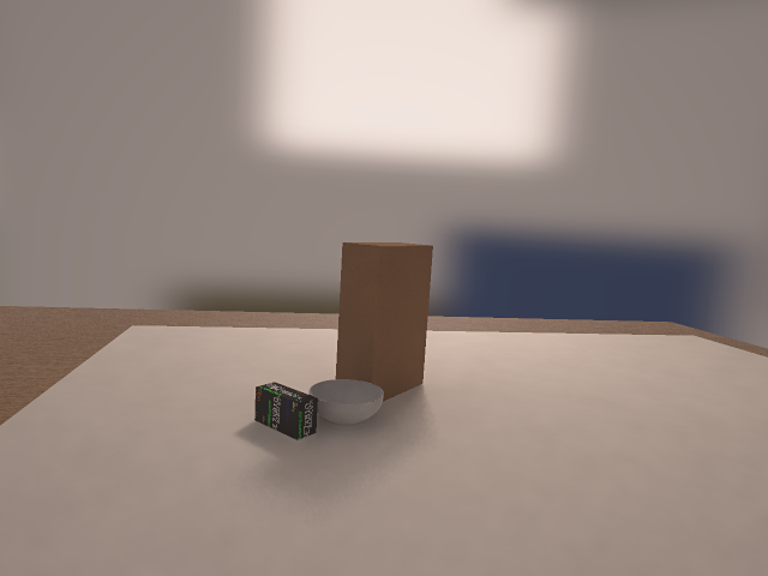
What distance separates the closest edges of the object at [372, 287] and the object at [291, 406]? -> 10.7 cm
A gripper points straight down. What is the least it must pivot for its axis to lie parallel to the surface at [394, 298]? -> 0 degrees
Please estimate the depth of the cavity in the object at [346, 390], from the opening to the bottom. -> 3.0 cm
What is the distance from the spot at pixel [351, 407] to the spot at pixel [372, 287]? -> 16.4 cm
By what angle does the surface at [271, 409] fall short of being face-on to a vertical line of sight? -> 90 degrees
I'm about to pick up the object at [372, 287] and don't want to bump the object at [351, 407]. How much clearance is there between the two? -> 0.5 cm
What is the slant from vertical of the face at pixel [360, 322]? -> 0 degrees
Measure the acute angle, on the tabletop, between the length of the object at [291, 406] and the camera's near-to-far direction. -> 52 degrees
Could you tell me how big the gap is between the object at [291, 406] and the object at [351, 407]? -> 1.1 cm
